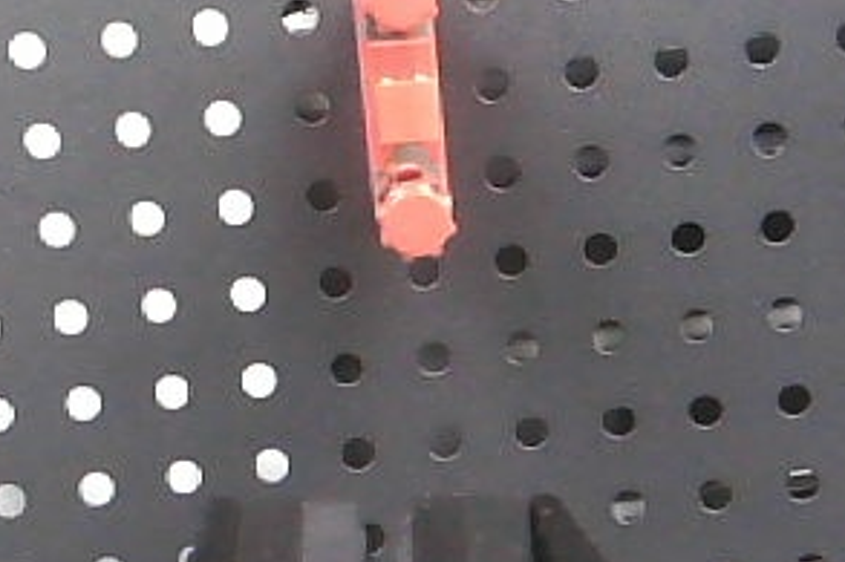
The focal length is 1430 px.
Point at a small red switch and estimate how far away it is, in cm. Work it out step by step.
Location: (405, 145)
Endpoints: (365, 110), (443, 104)
Apparent size = sqrt((443 - 365)^2 + (110 - 104)^2) = 78 px
Actual size ≈ 1.3 cm
Distance from the camera = focal length * actual size / apparent size = 1430 * 1.3 / 78 = 23.8 cm
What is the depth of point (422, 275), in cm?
26.5
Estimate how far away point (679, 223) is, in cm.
26.2
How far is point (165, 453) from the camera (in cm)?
26.4
